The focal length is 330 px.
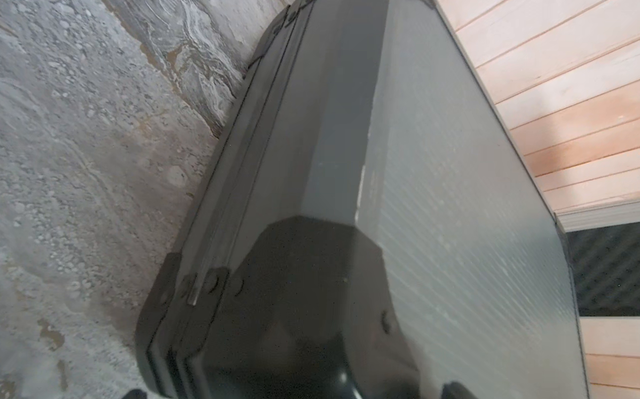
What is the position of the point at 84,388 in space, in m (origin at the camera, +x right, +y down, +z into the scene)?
(-0.090, 0.067, 0.118)

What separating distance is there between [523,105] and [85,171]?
0.619 metres

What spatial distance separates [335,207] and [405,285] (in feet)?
0.104

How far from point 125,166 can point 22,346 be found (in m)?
0.075

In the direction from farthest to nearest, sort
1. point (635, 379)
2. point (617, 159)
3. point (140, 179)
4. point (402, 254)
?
point (635, 379) > point (617, 159) > point (140, 179) > point (402, 254)

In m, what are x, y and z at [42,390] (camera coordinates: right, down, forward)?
(-0.099, 0.064, 0.109)

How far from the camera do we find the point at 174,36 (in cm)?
18.0

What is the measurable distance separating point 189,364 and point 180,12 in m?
0.179

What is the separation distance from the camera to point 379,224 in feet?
0.315

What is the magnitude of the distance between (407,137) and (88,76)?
14.0cm

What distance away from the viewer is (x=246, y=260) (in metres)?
0.095

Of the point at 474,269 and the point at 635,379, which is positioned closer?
the point at 474,269

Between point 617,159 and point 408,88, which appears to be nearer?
point 408,88

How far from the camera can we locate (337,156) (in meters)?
0.100

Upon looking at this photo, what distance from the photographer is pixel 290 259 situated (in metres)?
0.083

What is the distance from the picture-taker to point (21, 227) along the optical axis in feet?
0.377

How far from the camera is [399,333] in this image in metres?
0.088

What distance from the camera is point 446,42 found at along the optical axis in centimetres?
18.4

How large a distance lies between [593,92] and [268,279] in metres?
0.632

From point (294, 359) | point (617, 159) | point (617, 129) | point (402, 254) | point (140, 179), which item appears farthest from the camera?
point (617, 159)

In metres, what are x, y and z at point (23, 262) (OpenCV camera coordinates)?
(-0.109, 0.022, 0.113)

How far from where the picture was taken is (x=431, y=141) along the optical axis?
14.2 cm

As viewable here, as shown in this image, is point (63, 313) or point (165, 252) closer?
point (63, 313)
